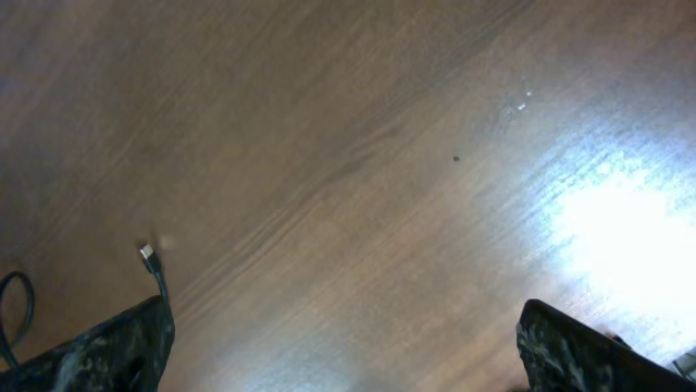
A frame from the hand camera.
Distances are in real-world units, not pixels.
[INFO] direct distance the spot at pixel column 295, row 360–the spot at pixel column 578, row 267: 32.1 centimeters
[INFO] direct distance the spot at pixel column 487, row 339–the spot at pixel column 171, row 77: 42.6 centimeters
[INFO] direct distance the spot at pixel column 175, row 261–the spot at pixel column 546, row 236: 39.1 centimeters
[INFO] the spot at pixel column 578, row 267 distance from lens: 35.7 centimeters
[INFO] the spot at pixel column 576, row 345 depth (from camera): 7.3 centimeters
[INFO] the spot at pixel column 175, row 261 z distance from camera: 38.7 centimeters
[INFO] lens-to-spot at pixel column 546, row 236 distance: 35.2 centimeters
